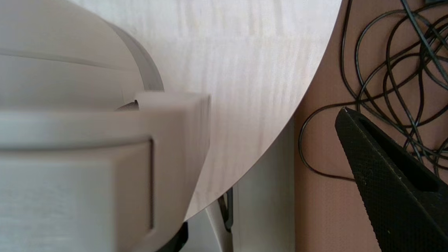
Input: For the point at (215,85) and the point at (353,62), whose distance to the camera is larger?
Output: the point at (353,62)
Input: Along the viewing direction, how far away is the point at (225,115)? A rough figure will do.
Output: 8 inches
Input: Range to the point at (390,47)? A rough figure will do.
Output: 19 inches
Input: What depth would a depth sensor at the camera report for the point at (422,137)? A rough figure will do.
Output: 20 inches
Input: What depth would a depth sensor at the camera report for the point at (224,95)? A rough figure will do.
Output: 8 inches
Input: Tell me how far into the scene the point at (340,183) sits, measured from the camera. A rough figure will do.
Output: 21 inches
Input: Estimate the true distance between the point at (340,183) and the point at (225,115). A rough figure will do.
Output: 16 inches
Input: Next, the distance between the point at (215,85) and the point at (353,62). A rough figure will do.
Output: 15 inches
